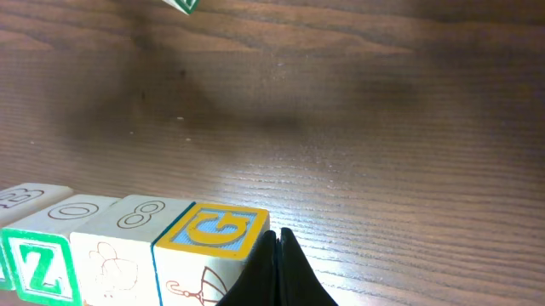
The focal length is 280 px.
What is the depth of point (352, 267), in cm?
18.3
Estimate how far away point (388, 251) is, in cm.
17.9
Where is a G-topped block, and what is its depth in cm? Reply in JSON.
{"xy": [201, 251], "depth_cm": 7.9}
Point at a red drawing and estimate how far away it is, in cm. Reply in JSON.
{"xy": [213, 291], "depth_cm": 8.0}
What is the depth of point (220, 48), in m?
0.206
